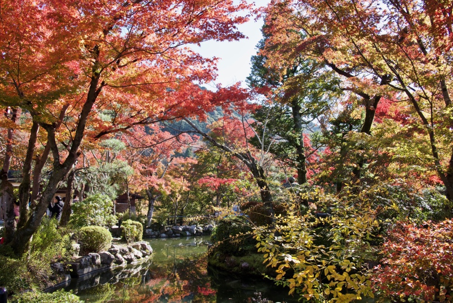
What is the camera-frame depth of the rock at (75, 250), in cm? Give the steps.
Opposite edges: (75, 242), (75, 257)
True span parallel to the image plane: about 41.3 cm
Span in pixels = 257 - 242 = 15 px
Focal length: about 290 px
Distance = focal length * true span / span in pixels = 290 * 41.3 / 15 = 798.5 cm
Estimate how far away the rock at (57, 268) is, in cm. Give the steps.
Opposite edges: (50, 267), (63, 267)
True span parallel to the image plane: about 30.7 cm
Span in pixels = 63 - 50 = 13 px
Distance = focal length * true span / span in pixels = 290 * 30.7 / 13 = 684.8 cm
